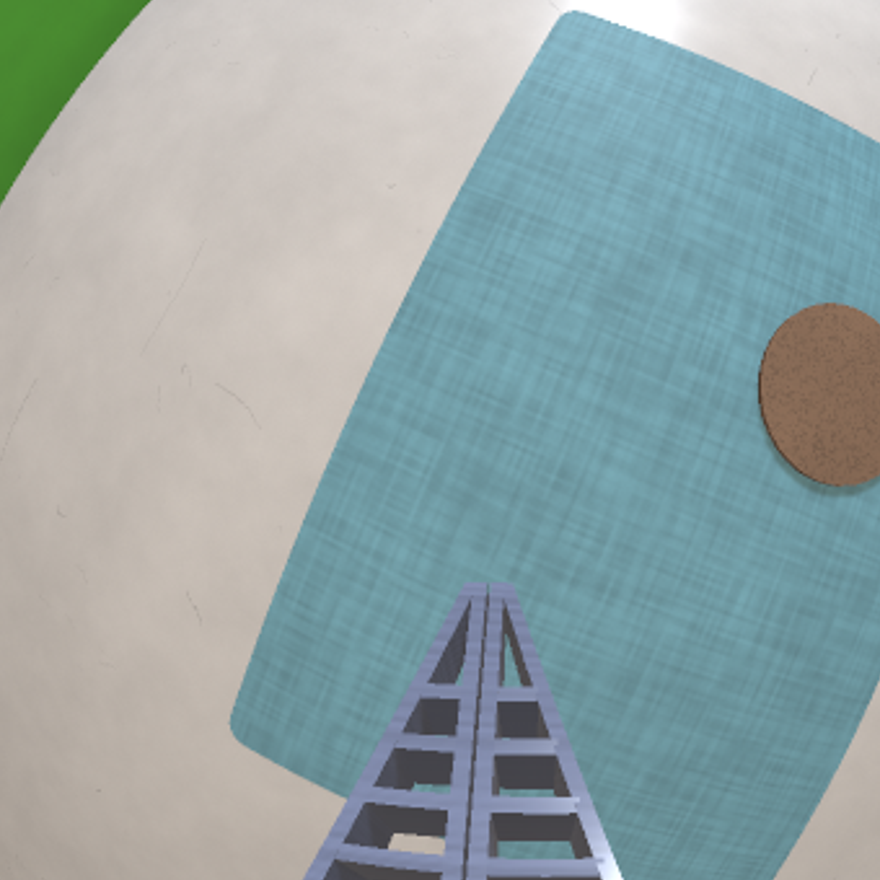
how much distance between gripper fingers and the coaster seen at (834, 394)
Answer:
23 cm.
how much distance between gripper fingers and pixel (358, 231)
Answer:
22 cm.
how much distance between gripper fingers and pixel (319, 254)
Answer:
22 cm.
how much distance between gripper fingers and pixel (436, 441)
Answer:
15 cm.
